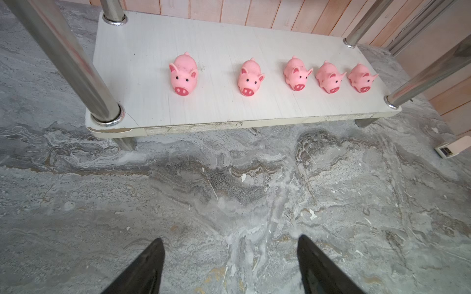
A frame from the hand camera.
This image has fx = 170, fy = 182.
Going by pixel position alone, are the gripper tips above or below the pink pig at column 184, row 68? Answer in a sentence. In the frame, the gripper tips are below the pink pig at column 184, row 68.
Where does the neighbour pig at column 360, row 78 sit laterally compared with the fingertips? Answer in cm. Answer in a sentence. To line the gripper up with the neighbour pig at column 360, row 78, it needs to move 22.2 centimeters to the right.
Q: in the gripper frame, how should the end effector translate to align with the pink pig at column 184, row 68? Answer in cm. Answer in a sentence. The planar move that aligns the end effector with the pink pig at column 184, row 68 is 5.5 centimeters to the left and 8.1 centimeters up.
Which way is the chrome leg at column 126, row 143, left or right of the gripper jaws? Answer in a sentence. With respect to the fingers, the chrome leg at column 126, row 143 is located on the left.
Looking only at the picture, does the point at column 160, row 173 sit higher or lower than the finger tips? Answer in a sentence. The point at column 160, row 173 is higher in the picture.
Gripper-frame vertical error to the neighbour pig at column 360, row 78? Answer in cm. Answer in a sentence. In the gripper's frame, the neighbour pig at column 360, row 78's up/down displacement from the approach line is 6.4 centimeters up.
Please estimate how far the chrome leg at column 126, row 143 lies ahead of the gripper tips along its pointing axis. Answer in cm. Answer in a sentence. In the pointing direction, the distance still to close between the jaws and the chrome leg at column 126, row 143 is 13.2 centimeters.
